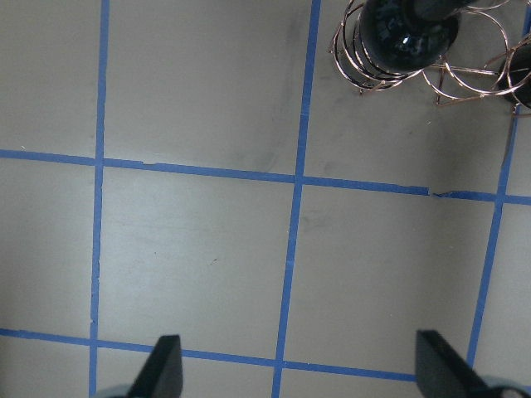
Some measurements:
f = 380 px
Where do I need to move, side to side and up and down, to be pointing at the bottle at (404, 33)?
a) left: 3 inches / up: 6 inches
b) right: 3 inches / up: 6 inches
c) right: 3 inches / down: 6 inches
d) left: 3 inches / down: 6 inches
b
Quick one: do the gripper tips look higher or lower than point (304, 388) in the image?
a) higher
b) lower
a
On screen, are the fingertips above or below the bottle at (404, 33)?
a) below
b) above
a
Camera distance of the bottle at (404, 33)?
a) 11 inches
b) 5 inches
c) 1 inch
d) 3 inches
a
